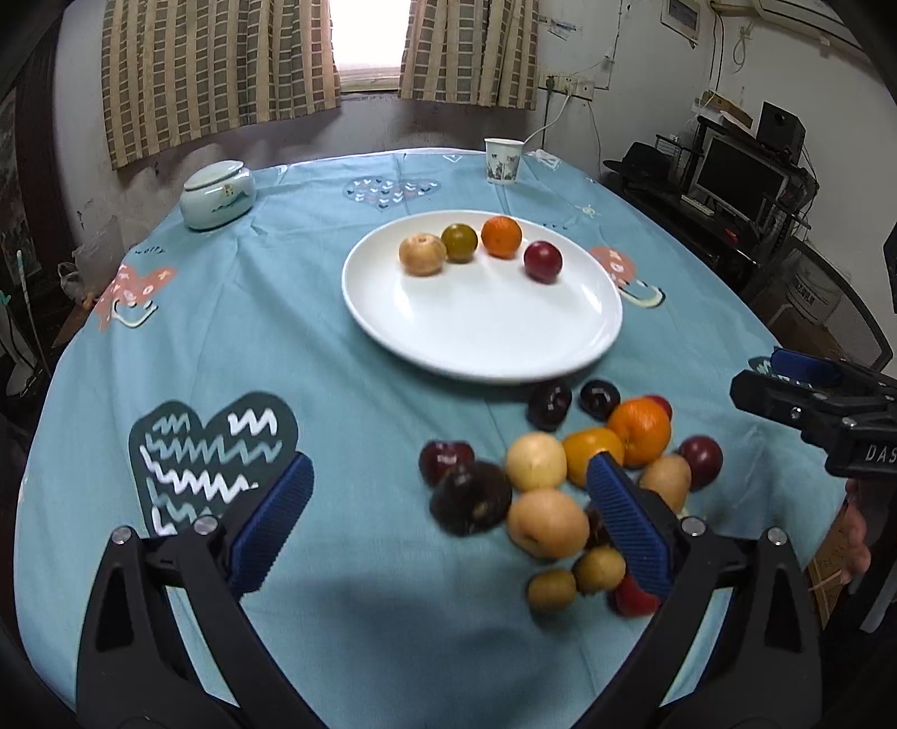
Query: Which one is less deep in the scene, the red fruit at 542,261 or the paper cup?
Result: red fruit
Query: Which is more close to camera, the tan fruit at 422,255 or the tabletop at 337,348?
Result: tabletop
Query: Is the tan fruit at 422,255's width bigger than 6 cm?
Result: no
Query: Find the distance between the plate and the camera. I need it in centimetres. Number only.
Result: 28.4
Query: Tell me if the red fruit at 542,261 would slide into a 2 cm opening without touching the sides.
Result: no
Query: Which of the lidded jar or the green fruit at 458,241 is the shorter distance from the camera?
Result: green fruit
